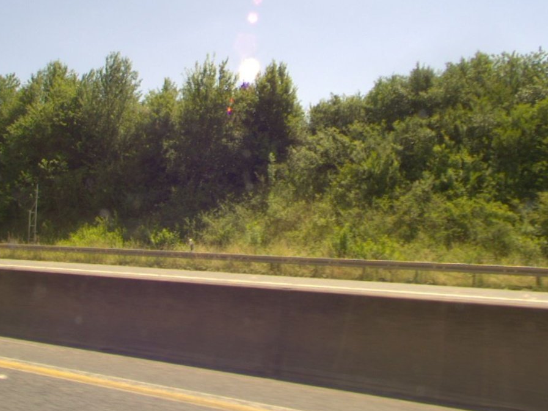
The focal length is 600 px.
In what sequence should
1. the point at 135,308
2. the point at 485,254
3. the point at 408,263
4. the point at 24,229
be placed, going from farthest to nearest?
the point at 24,229
the point at 485,254
the point at 408,263
the point at 135,308

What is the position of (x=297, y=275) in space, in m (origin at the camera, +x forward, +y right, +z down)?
(24.66, 0.90, 2.71)

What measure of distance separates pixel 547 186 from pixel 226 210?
15.8 meters

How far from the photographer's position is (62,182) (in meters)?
40.3

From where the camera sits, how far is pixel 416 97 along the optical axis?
35703 millimetres

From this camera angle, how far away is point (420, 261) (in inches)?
1026

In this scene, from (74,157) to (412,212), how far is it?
24547 mm

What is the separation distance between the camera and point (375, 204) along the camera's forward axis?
102 ft

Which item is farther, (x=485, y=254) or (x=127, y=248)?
(x=127, y=248)

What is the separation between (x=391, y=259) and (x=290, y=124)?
49.5ft

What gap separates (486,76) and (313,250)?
49.6 ft

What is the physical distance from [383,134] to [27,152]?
81.4ft

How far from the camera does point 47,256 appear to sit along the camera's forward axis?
31.0 m

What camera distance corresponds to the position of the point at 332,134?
37283 mm

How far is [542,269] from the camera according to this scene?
71.0 feet

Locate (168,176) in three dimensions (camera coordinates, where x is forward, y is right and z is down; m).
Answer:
(41.12, -7.39, -1.91)

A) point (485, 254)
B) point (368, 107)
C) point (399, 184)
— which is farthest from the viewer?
point (368, 107)

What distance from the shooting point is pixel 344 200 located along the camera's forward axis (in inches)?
1270

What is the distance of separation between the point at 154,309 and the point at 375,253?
2012cm

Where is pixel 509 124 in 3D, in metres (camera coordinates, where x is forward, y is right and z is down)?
(30.96, 11.31, -3.77)

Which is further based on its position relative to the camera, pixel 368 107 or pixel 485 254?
pixel 368 107

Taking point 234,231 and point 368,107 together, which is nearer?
point 234,231

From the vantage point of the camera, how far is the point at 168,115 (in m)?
38.8
